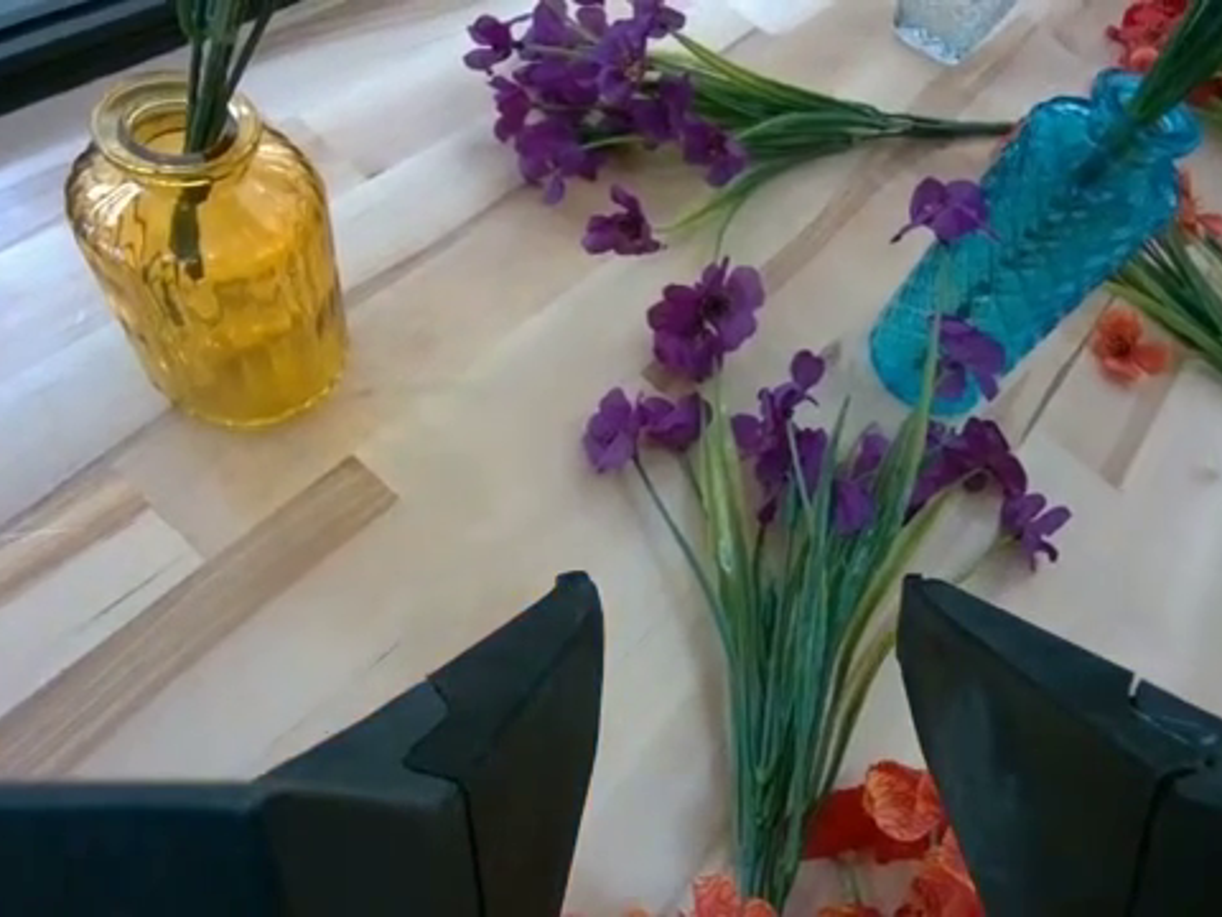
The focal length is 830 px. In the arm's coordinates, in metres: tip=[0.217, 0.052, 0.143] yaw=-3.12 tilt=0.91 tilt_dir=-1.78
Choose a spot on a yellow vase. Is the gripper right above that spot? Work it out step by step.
Yellow vase: pixel (210, 250)
Where the gripper would land: (572, 794)
Offset right in the picture ~ -0.111 m
Offset up in the picture ~ 0.111 m
Picture right, in the arm's axes = (cos(yaw), sin(yaw)) = (cos(-3.12), sin(-3.12)) = (-1.000, -0.022)
Picture up, in the arm's axes = (-sin(yaw), cos(yaw)) = (0.022, -1.000)
Move = offset right * picture right + offset up * picture up = -0.111 * (-1.000, -0.022) + 0.111 * (0.022, -1.000) = (0.113, -0.109) m
Target = tip + move = (0.217, 0.052) + (0.113, -0.109) = (0.330, -0.057) m
Length of the move = sqrt(0.113**2 + (-0.109)**2) = 0.157 m
Lined up (within 0.02 m)? 0.157 >= 0.02, so no
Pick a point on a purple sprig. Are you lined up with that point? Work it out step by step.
Purple sprig: pixel (790, 485)
Where the gripper would land: (572, 794)
Offset right in the picture ~ 0.066 m
Offset up in the picture ~ 0.100 m
Picture right, in the arm's axes = (cos(yaw), sin(yaw)) = (cos(-3.12), sin(-3.12)) = (-1.000, -0.022)
Picture up, in the arm's axes = (-sin(yaw), cos(yaw)) = (0.022, -1.000)
Move = offset right * picture right + offset up * picture up = 0.066 * (-1.000, -0.022) + 0.100 * (0.022, -1.000) = (-0.064, -0.101) m
Target = tip + move = (0.217, 0.052) + (-0.064, -0.101) = (0.153, -0.049) m
Length of the move = sqrt((-0.064)**2 + (-0.101)**2) = 0.120 m
Lined up (within 0.02 m)? 0.120 >= 0.02, so no
